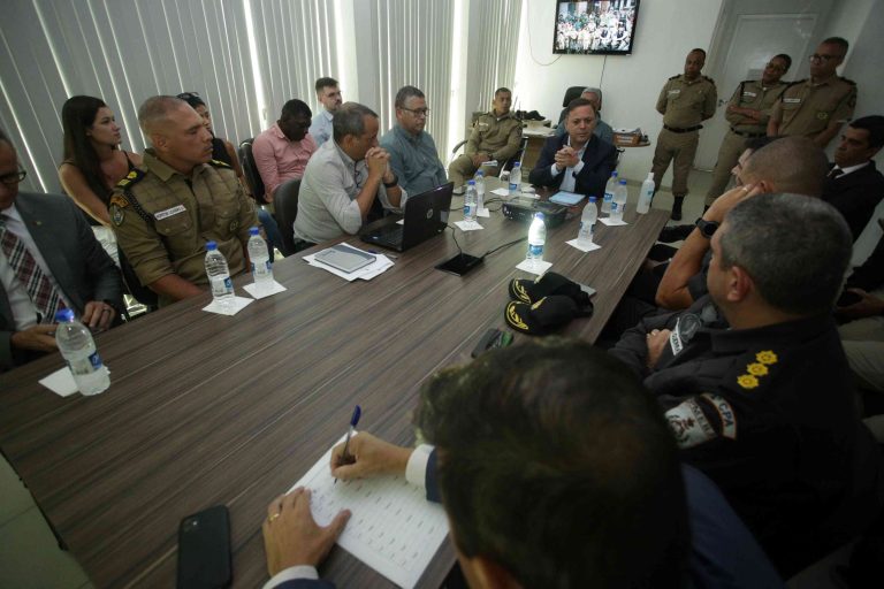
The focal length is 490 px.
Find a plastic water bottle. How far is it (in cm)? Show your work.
Pixel: (81, 353)
Edge pixels: (60, 311), (98, 392)
Span in the image = sqrt((98 - 60)**2 + (392 - 311)**2) = 89 px
Real span ~ 19.5 cm
Distance = focal length * real span / span in the image = 490 * 19.5 / 89 = 107.4 cm
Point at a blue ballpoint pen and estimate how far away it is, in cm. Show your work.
Pixel: (350, 433)
Edge pixels: (336, 483), (358, 405)
Span in the image = sqrt((358 - 336)**2 + (483 - 405)**2) = 81 px
Real span ~ 15.0 cm
Distance = focal length * real span / span in the image = 490 * 15.0 / 81 = 90.7 cm
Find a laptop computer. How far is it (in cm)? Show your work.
Pixel: (416, 221)
Edge pixels: (367, 243), (454, 189)
Span in the image = sqrt((454 - 367)**2 + (243 - 189)**2) = 102 px
Real span ~ 35.6 cm
Distance = focal length * real span / span in the image = 490 * 35.6 / 102 = 171.0 cm
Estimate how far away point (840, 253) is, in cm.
93.6
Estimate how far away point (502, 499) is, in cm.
53.4
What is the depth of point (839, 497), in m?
0.847
